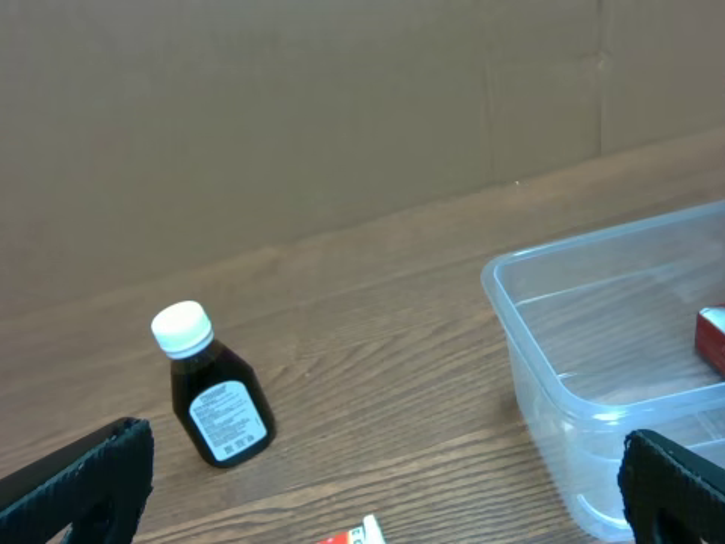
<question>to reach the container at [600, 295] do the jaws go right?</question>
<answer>yes</answer>
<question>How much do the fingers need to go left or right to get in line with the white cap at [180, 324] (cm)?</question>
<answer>11.6 cm left, roughly.</answer>
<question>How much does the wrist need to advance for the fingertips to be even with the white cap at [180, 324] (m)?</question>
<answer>Roughly 0.164 m ahead of the tips.</answer>
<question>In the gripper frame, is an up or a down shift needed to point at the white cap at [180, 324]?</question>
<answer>Move down.</answer>
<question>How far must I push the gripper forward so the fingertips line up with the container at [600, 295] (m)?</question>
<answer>Around 0.201 m forward.</answer>
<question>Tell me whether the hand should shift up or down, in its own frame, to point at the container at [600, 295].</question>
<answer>It's down.</answer>
